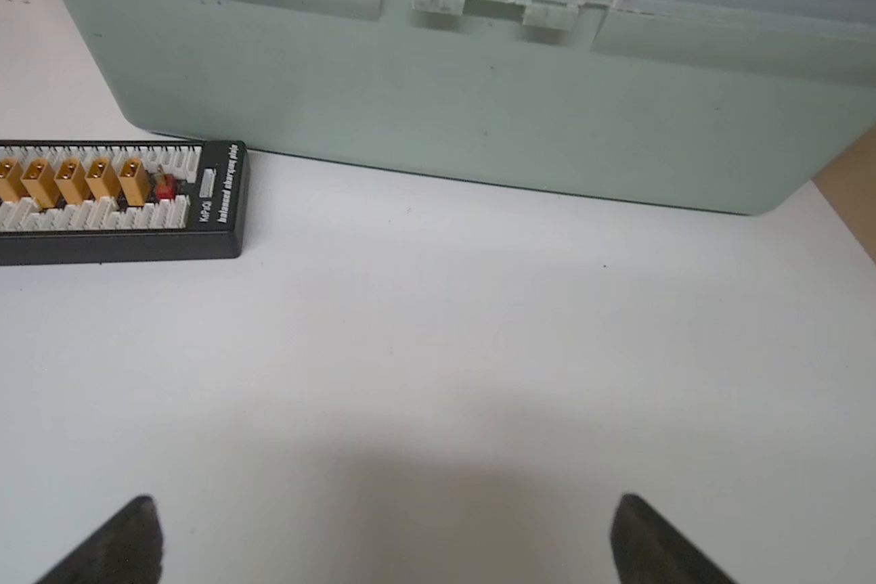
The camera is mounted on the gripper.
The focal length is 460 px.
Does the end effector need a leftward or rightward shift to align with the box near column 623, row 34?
Right
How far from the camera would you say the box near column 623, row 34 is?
0.180 m
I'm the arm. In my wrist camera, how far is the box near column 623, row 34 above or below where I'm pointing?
Up 0.085 m
